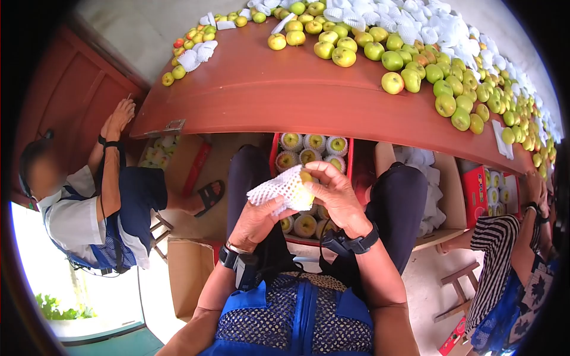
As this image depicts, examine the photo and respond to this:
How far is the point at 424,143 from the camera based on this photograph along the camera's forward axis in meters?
0.371

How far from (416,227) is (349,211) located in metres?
0.159

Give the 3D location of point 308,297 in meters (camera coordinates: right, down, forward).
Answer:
(0.025, 0.165, 0.228)

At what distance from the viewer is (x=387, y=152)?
1.789ft

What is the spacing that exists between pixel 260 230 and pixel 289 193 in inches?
3.26

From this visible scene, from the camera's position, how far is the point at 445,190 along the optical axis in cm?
52.4

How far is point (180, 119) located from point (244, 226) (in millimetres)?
478

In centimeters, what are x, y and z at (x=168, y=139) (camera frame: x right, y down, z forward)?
(-57.7, -20.8, 70.6)

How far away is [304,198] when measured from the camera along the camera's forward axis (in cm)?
30.4

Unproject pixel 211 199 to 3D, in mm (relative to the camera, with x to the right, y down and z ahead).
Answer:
(-397, 75, 857)

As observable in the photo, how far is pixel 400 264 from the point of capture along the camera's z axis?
0.291m

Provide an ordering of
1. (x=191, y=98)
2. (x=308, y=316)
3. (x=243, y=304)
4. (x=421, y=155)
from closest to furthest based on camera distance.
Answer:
1. (x=308, y=316)
2. (x=243, y=304)
3. (x=191, y=98)
4. (x=421, y=155)

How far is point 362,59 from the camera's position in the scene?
1.461ft

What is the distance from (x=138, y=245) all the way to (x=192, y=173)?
0.454m

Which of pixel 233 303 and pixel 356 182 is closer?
pixel 233 303

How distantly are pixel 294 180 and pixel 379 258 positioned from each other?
0.201 metres

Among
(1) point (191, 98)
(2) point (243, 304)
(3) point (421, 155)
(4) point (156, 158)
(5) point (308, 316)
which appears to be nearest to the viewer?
(5) point (308, 316)

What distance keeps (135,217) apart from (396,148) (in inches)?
42.50

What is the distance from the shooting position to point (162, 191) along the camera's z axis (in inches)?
22.82

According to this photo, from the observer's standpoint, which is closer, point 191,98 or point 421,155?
point 191,98

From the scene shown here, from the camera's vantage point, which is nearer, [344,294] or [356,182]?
[344,294]

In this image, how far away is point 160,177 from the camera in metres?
0.566

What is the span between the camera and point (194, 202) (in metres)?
0.817
